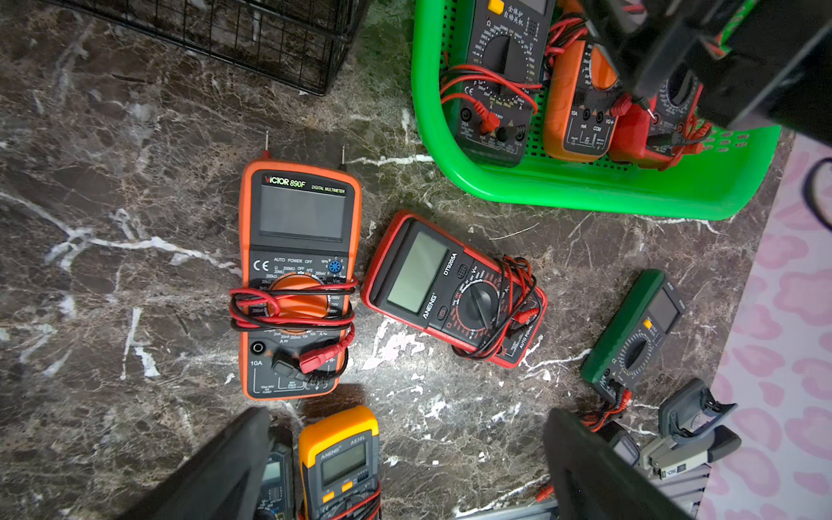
From the camera's view, which way, left or right, would the yellow ANENG meter need to slide to meet the gripper?
=> Right.
To tow the yellow ANENG meter farther from the red multimeter near [475, 300], which way should the robot drag it, right or left?
=> Left.
